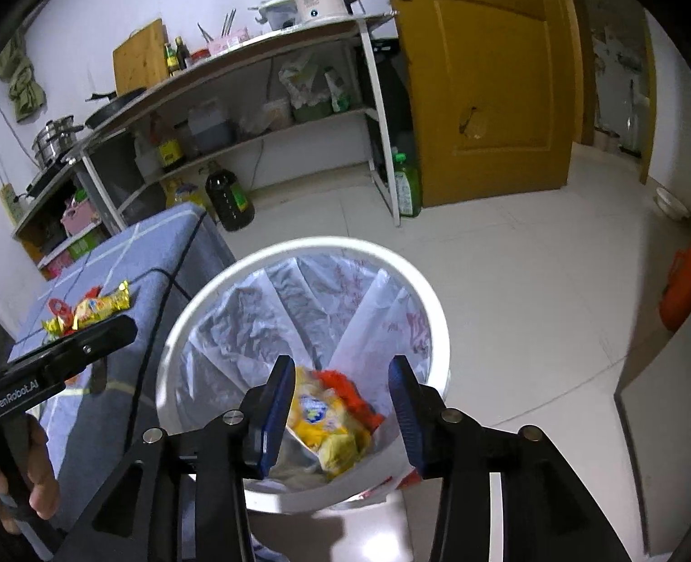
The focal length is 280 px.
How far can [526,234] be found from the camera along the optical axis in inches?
31.99

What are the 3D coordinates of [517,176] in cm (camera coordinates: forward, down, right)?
(93.5, -44.0, 70.9)

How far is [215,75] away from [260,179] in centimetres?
58.0

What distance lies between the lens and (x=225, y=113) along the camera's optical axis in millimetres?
865

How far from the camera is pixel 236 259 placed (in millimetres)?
1028

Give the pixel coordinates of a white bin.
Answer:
(437, 307)

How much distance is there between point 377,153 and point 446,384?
43.84 inches

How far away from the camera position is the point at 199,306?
0.246 m

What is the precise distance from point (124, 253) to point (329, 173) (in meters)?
1.049

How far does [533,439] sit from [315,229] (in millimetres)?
1039

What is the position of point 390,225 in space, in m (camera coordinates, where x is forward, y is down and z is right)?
(0.977, -0.198, 0.160)

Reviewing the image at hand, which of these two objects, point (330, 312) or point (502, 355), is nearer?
point (330, 312)

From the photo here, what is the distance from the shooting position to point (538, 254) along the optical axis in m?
0.736

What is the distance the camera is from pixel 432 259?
813mm

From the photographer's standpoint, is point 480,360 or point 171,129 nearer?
point 480,360

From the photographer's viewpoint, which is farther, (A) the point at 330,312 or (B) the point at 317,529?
(B) the point at 317,529

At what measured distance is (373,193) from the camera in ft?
3.848

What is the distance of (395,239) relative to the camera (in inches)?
36.07
